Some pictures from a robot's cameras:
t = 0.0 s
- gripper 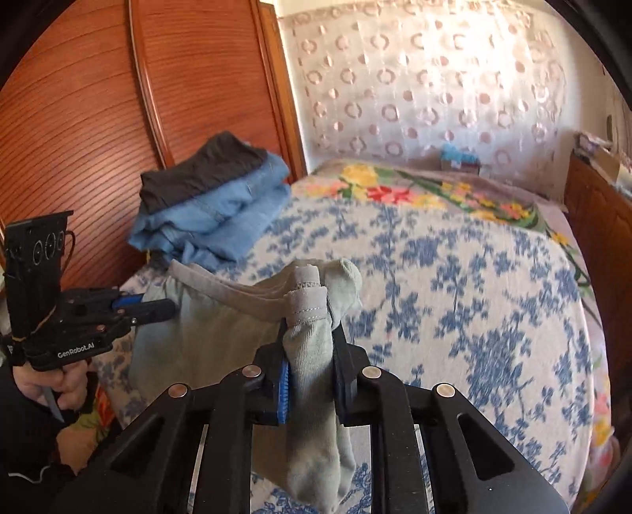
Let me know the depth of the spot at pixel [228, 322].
15.4 centimetres
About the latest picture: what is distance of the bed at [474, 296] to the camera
21.4 centimetres
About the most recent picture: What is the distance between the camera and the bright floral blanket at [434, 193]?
98.2 centimetres
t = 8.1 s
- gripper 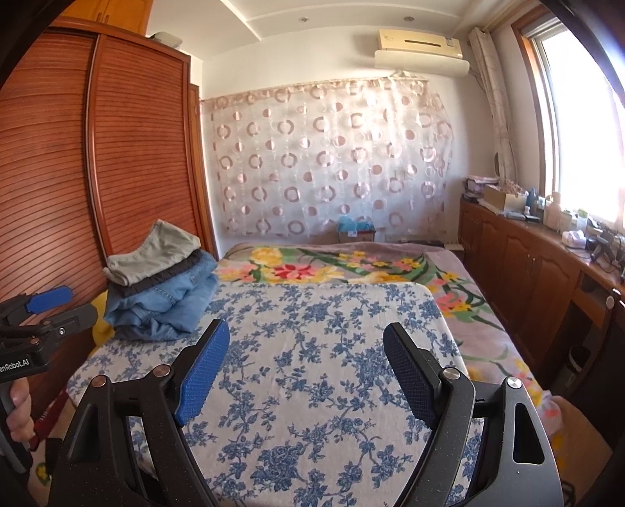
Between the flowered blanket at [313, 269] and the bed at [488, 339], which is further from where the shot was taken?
the flowered blanket
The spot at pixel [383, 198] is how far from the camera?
203.1 centimetres
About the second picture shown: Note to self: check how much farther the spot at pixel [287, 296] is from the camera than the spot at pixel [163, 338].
14.6 centimetres
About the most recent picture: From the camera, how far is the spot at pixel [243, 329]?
42.7 centimetres
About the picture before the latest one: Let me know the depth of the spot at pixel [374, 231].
33.9 centimetres
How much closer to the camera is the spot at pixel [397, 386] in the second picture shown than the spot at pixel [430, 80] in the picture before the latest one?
99.1 centimetres
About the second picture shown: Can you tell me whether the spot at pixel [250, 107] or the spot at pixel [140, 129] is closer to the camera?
the spot at pixel [140, 129]
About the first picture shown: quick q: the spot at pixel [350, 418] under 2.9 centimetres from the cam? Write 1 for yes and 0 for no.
0
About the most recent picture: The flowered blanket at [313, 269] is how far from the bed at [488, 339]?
92.9 centimetres
